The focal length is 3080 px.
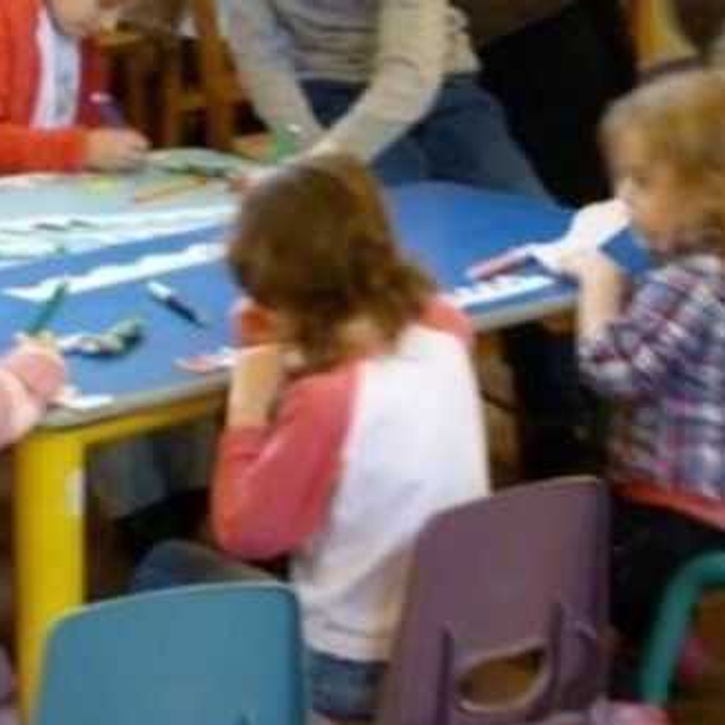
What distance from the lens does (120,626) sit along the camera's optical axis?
2.81 metres

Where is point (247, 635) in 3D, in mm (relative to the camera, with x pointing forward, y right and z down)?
(2881, -107, 254)

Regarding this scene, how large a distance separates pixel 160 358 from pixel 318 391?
0.27 meters

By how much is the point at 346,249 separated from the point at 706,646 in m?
1.09

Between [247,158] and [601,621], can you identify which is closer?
[601,621]

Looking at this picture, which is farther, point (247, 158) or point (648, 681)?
point (247, 158)

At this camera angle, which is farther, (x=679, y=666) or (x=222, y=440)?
(x=679, y=666)

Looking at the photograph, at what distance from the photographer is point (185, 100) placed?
566 centimetres

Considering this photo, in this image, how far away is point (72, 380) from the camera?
10.5 ft

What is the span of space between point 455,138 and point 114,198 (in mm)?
526

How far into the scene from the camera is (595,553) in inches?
126

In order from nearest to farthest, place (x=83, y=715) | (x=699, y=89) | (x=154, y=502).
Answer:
(x=83, y=715) → (x=699, y=89) → (x=154, y=502)

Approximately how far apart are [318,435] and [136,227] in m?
0.82

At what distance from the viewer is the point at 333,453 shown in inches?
121

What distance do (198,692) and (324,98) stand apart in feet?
4.85

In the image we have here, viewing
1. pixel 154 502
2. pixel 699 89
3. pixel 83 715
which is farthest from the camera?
pixel 154 502

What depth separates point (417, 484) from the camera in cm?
310

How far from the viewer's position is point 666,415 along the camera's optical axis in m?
3.50

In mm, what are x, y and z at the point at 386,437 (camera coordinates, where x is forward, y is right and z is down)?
(3087, 24, 75)

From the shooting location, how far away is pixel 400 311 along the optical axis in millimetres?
3111

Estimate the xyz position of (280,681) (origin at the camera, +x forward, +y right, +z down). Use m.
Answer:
(2.92, -0.08, 0.30)

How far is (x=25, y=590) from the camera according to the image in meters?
3.20

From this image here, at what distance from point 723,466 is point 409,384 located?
55cm
